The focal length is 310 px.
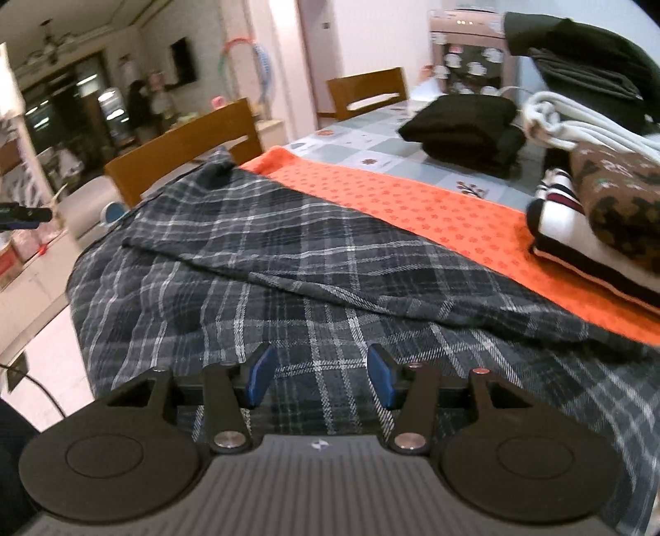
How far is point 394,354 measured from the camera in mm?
227

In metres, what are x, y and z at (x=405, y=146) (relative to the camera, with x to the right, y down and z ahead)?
(0.175, -0.275, 0.591)

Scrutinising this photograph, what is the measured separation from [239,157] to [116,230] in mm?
415

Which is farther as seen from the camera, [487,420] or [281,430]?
[281,430]

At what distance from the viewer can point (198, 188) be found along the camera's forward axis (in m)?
0.486

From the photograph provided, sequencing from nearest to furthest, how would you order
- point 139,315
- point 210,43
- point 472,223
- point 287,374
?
point 287,374
point 139,315
point 472,223
point 210,43

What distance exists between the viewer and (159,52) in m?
3.102

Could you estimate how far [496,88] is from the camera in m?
0.678

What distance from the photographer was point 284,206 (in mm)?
416

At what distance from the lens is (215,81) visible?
292.4 centimetres

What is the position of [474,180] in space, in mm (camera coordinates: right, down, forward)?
(254, -161, 451)

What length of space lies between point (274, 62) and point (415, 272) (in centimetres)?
289.0

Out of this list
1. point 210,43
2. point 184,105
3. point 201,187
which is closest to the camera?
point 201,187

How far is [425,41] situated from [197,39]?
320.2cm

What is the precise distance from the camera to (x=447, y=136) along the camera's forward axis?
43.7cm

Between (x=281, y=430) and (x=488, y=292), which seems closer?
(x=281, y=430)

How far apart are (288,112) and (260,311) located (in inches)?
113.70

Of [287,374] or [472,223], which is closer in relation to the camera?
[287,374]

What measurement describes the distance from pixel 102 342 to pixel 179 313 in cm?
11.0

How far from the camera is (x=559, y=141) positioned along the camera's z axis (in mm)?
303

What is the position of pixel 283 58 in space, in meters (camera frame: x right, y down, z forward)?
(-0.359, -1.990, 2.276)

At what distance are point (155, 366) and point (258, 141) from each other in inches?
27.58

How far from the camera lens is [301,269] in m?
0.312
